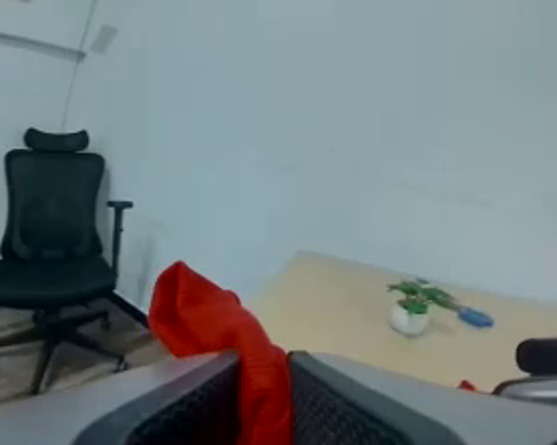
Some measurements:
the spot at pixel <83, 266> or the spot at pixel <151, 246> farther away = the spot at pixel <151, 246>
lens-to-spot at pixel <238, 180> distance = 112.6 centimeters
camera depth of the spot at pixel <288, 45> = 96.1 centimeters
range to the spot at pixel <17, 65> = 113.1 centimeters
